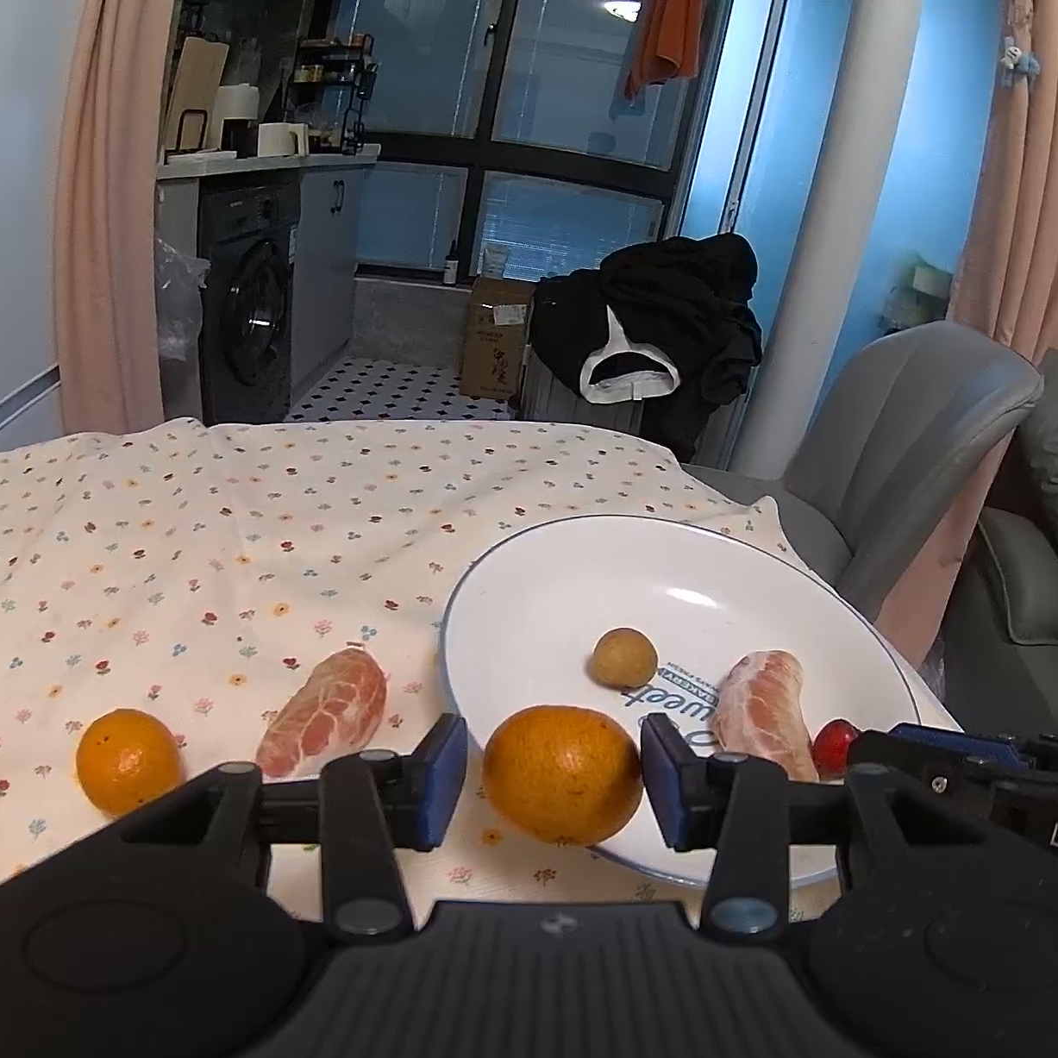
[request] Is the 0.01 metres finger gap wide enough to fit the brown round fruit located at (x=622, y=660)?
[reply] No
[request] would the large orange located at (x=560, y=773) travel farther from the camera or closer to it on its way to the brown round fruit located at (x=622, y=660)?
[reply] Farther
